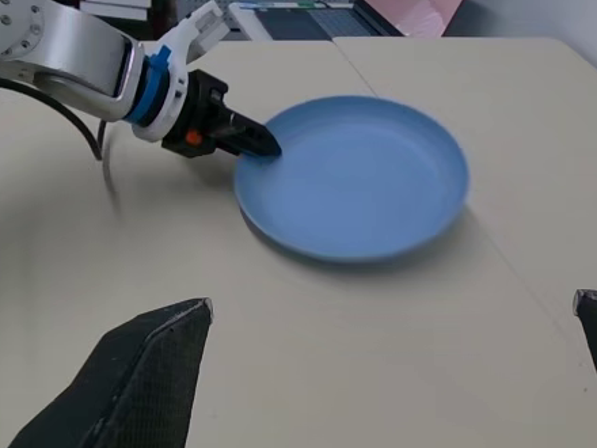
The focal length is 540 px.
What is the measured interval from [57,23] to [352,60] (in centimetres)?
41.3

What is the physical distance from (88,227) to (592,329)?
15.59 inches

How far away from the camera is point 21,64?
35.3cm

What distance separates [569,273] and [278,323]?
25.2 centimetres

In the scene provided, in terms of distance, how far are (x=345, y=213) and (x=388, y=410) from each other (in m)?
0.18

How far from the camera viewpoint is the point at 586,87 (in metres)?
0.73

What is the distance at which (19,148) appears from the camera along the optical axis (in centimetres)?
49.1

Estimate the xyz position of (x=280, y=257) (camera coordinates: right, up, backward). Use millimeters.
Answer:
(-13, -26, -421)

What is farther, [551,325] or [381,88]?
[381,88]

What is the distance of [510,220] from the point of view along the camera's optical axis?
0.48 m

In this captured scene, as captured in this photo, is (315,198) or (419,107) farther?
(419,107)

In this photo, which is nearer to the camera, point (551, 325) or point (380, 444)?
point (380, 444)

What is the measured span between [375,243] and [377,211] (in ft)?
0.14

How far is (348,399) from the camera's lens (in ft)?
1.08

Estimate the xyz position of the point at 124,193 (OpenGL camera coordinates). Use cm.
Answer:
(-14.1, 2.4, -45.8)

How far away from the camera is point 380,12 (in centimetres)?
119.2

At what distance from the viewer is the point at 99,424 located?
0.06 m

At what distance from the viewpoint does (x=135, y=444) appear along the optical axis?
0.07 m

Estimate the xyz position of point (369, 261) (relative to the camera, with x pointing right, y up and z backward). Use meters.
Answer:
(0.054, -0.028, -0.402)

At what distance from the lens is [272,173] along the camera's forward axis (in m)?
0.48

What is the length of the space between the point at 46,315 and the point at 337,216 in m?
0.22

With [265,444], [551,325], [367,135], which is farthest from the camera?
[367,135]

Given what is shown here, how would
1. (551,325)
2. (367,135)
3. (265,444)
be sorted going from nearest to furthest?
(265,444) < (551,325) < (367,135)
